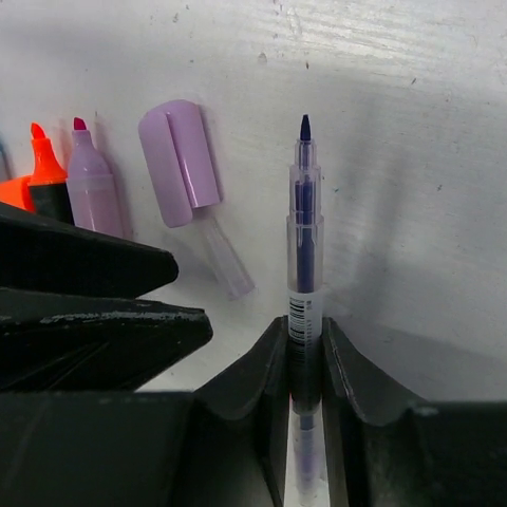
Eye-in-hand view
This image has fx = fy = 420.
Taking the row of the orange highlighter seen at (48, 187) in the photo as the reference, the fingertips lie below it.
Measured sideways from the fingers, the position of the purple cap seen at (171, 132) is 4.8 centimeters to the left.
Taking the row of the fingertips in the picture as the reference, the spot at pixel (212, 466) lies below it.
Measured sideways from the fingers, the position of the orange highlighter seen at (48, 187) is 11.9 centimeters to the left.
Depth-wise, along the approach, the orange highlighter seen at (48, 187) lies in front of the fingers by 6.5 centimeters.
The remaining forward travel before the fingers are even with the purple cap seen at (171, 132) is 4.8 centimeters.
